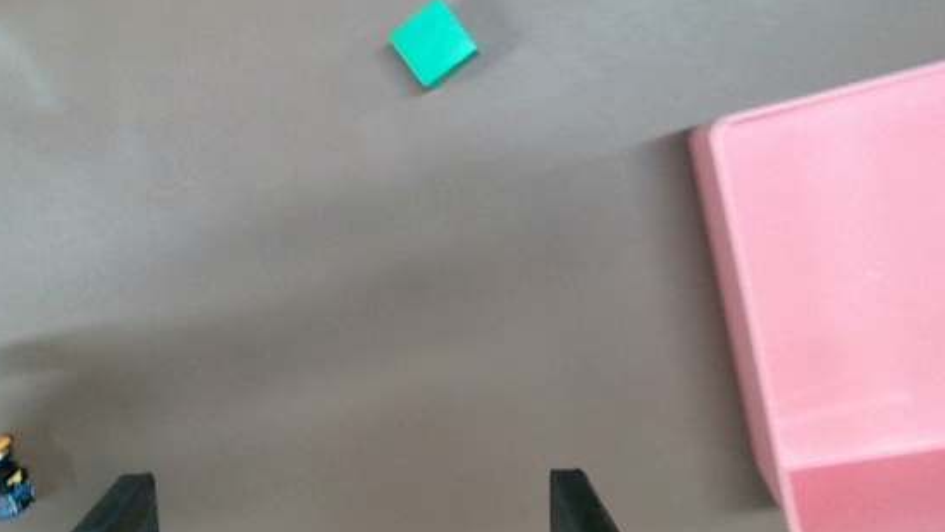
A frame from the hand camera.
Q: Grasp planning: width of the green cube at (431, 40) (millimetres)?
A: To fit around the green cube at (431, 40), the fingers should spread 48 mm.
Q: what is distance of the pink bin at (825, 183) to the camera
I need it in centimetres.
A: The distance between the lens and the pink bin at (825, 183) is 51.1 cm.
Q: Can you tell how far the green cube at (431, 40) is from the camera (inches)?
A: The camera sees the green cube at (431, 40) at a depth of 19.6 in.
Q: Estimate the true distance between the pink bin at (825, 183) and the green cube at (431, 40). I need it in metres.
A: distance from the pink bin at (825, 183) to the green cube at (431, 40) is roughly 0.324 m
